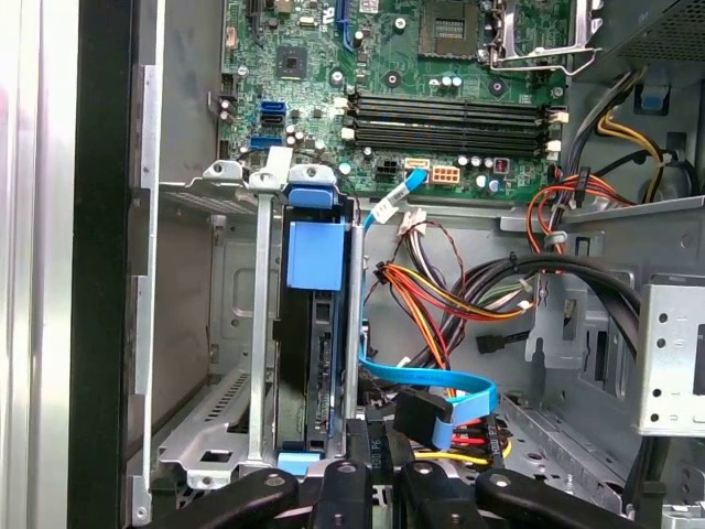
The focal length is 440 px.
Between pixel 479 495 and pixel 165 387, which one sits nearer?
pixel 479 495

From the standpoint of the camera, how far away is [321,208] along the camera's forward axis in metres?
0.173

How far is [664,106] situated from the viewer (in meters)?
0.322

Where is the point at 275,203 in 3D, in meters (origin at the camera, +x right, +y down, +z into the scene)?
(-0.031, -0.027, 0.177)

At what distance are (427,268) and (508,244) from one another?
7.7 centimetres

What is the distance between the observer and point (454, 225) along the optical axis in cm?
32.2

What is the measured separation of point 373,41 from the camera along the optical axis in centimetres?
30.5

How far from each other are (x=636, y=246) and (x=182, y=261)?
254 millimetres

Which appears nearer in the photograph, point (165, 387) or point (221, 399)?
point (165, 387)

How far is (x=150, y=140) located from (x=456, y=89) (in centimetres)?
22.5

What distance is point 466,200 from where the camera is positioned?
317mm

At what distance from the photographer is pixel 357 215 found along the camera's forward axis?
18.7 centimetres

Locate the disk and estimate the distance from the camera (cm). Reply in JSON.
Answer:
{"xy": [299, 365], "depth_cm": 17.7}

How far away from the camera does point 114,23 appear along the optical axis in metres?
0.149

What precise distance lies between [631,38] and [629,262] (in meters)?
0.137

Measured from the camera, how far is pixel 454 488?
102mm

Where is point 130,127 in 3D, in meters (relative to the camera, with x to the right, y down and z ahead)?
(-0.078, -0.050, 0.152)

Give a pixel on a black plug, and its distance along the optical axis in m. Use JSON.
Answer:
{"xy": [424, 413], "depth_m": 0.124}

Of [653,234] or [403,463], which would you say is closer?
[403,463]
